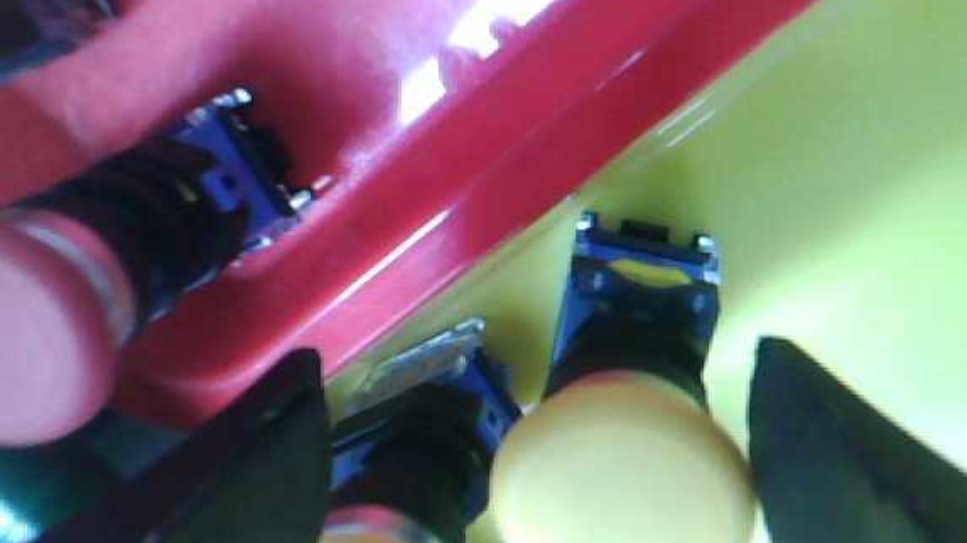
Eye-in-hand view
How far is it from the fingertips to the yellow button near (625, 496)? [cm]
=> About 1.6 cm.
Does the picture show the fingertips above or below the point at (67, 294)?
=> Below.
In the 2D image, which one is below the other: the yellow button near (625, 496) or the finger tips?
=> The yellow button near (625, 496).
